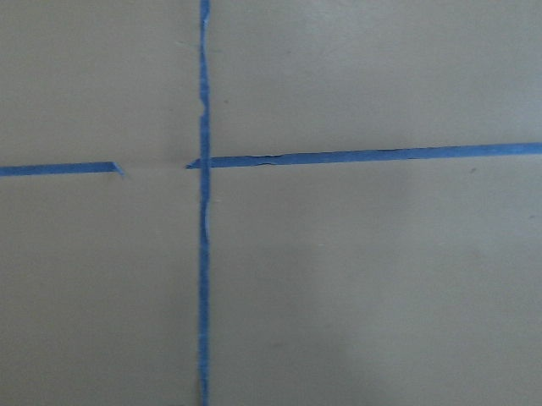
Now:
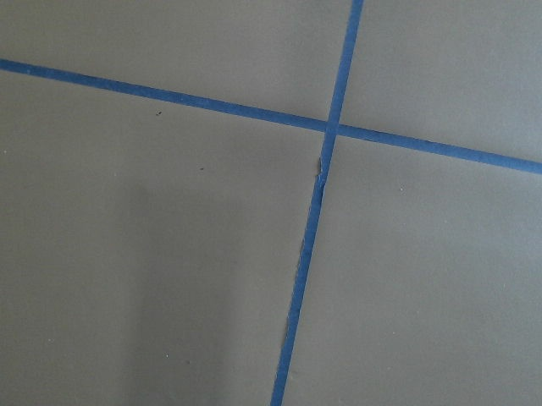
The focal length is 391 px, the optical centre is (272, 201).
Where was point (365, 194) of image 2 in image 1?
out of view
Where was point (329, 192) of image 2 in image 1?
out of view
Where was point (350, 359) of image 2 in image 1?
out of view
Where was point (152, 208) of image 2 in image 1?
[489, 269]
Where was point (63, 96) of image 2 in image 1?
[365, 177]
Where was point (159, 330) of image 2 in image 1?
[530, 394]
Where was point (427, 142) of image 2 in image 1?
out of view
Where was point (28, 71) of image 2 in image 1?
[323, 160]
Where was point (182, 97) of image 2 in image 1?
[491, 149]
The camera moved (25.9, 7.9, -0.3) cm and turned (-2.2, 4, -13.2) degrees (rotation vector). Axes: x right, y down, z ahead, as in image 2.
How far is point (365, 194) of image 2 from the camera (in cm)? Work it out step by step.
Same point in image 1: out of view, so can't triangulate
Estimated depth ≈ 35.7 cm
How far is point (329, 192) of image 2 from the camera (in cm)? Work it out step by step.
Same point in image 1: out of view, so can't triangulate
Estimated depth ≈ 35.8 cm
